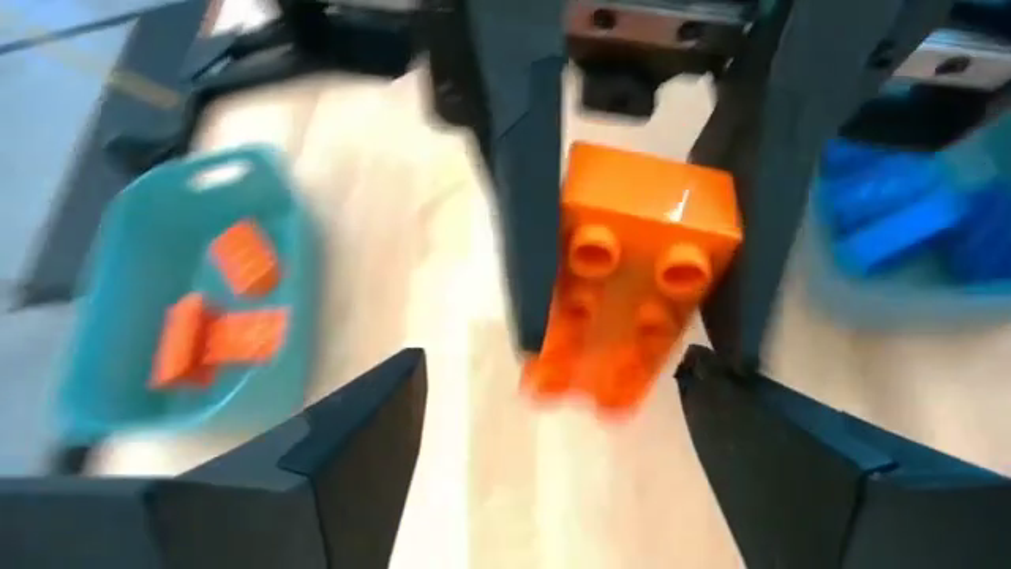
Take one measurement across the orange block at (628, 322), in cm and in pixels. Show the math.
Actual span ≈ 5.5 cm
Edge pixels: (610, 410), (662, 161)
Span in the image = √((662 - 610)² + (410 - 161)²) = 254 px
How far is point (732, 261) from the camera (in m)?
0.090
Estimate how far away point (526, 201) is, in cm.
8.9
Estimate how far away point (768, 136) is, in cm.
8.8
